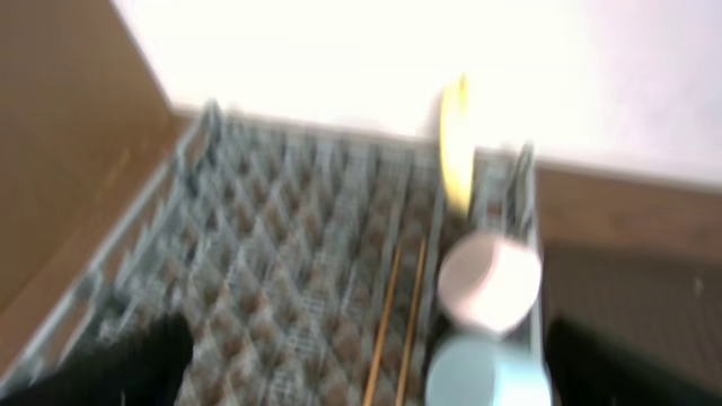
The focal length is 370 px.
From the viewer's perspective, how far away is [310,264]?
0.501 m

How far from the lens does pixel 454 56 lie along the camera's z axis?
510 millimetres

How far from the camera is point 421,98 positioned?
574 mm

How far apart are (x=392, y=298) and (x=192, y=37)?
1.673 feet

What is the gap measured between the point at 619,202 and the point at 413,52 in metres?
0.388

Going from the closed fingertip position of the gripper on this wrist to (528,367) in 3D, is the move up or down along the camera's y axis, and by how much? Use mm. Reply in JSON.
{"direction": "down", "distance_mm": 110}

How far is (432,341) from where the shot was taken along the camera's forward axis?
0.433m

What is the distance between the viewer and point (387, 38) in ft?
1.680

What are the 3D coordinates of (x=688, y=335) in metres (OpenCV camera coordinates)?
(0.391, 0.159, 0.437)

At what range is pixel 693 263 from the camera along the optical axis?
0.493m

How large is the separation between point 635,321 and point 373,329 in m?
0.323

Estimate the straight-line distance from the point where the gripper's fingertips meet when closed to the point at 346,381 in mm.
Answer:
360

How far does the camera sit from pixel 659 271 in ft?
1.595

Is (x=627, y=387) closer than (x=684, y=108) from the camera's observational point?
Yes

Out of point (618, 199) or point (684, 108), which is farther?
point (618, 199)

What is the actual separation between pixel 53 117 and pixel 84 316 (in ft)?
0.977

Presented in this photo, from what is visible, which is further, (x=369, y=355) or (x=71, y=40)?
(x=71, y=40)

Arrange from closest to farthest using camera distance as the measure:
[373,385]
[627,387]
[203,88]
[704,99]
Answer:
[627,387]
[373,385]
[704,99]
[203,88]

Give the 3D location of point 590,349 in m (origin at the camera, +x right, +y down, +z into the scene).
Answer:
(0.048, 0.031, 0.077)

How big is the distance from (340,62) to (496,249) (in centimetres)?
36.3

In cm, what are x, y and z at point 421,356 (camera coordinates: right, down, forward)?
(6.6, 17.7, 42.2)

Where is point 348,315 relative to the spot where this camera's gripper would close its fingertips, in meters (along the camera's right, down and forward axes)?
(-0.019, 0.105, 0.361)

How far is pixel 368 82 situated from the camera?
575 millimetres

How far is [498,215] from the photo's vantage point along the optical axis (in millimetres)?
532

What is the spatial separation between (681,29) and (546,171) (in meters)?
0.242

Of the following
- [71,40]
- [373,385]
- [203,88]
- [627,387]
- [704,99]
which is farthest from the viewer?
[203,88]

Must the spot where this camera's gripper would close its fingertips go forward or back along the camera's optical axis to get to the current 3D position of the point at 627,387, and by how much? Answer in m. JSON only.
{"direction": "back", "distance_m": 0.029}
